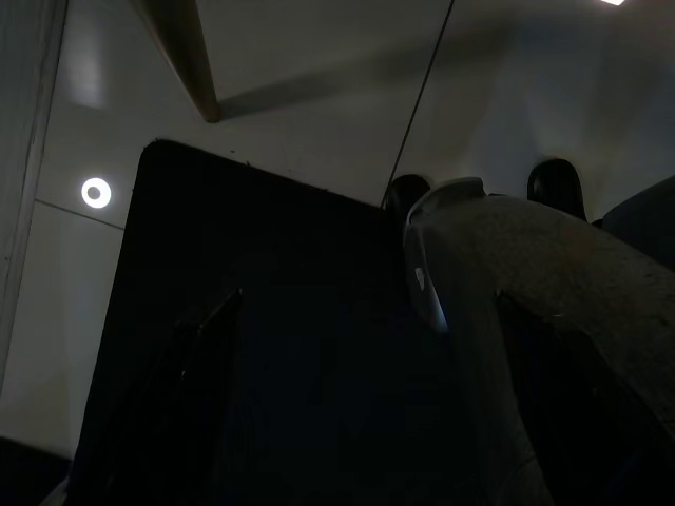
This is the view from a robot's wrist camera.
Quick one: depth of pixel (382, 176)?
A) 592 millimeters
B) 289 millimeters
A

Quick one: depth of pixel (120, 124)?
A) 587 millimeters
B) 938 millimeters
A

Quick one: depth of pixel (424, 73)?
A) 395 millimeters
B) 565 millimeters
B

